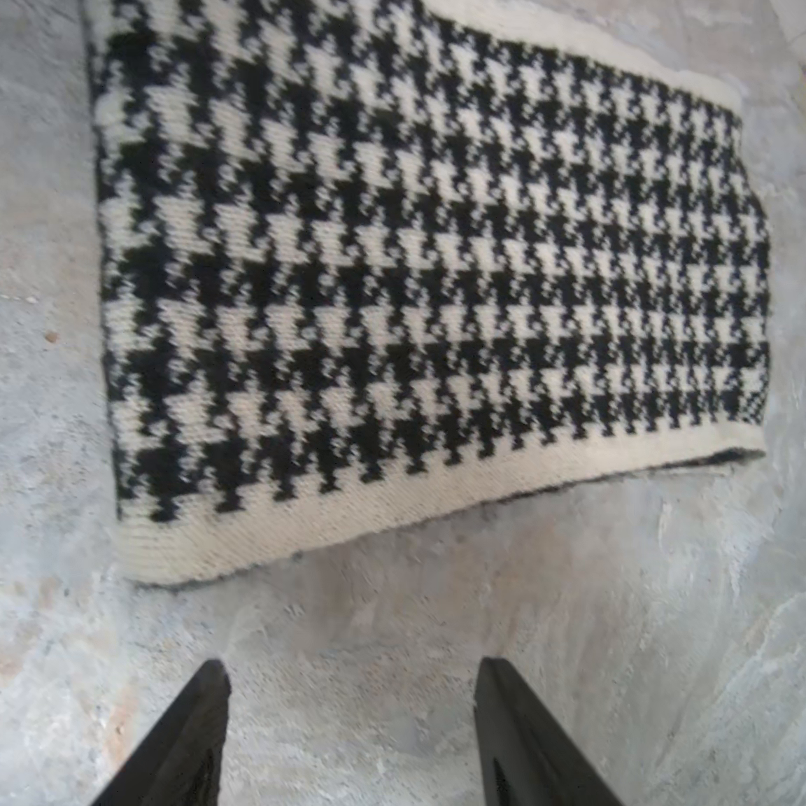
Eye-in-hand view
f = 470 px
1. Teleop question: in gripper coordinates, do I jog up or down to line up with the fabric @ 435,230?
up
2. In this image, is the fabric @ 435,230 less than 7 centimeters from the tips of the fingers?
no
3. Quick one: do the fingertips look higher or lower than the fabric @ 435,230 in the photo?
lower
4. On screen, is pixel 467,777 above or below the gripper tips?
below
